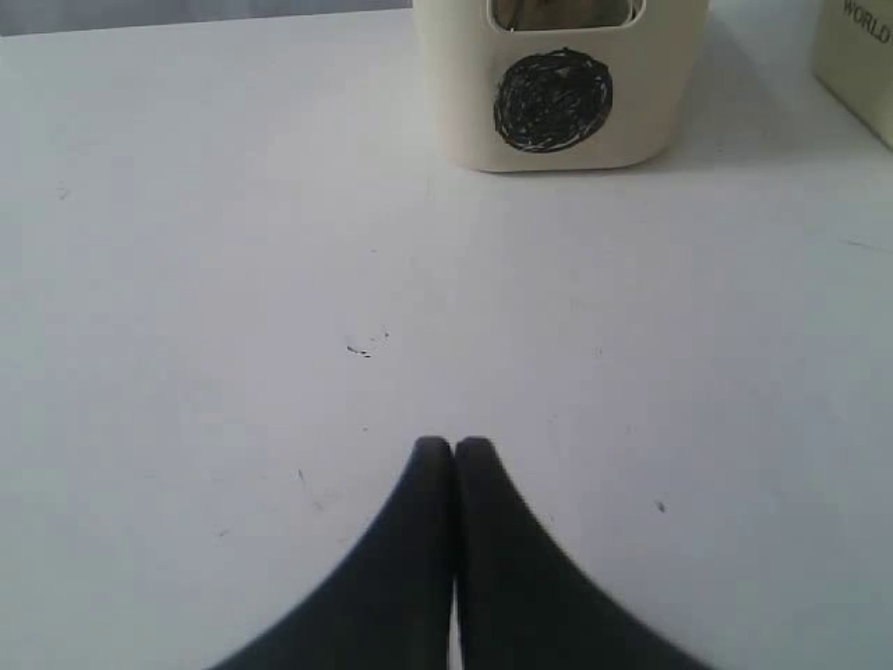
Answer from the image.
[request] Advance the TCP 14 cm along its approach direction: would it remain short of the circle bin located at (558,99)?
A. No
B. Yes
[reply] B. Yes
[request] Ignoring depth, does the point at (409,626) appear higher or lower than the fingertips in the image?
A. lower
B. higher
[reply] A. lower
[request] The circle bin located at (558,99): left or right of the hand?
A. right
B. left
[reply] A. right
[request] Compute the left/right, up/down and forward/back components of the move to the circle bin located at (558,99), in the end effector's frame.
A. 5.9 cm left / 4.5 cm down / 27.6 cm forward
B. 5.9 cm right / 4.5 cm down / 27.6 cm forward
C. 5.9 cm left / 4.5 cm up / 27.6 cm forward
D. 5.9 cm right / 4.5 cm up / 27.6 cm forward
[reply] D. 5.9 cm right / 4.5 cm up / 27.6 cm forward
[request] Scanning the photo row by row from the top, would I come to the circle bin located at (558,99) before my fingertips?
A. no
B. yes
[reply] B. yes
